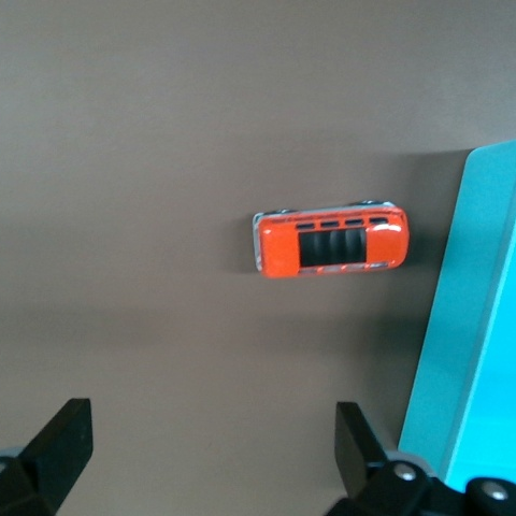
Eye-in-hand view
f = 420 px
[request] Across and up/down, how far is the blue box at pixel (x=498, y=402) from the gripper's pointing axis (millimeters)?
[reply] right: 256 mm; down: 104 mm
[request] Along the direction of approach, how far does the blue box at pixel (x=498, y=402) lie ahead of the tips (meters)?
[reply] 0.218 m
